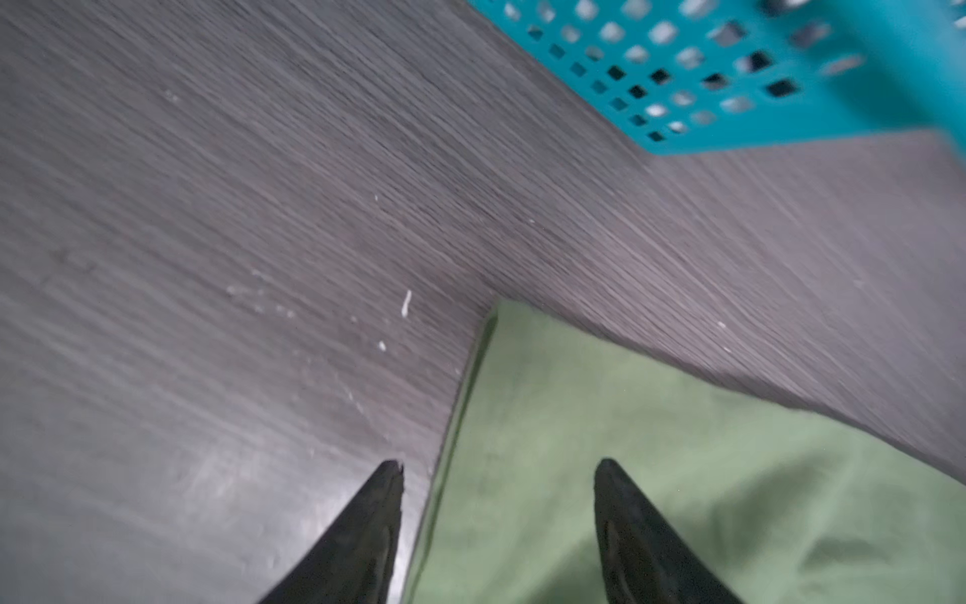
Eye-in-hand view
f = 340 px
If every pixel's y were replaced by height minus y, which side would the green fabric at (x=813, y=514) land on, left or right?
Right.
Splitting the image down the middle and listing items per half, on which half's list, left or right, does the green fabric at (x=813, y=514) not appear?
Left.
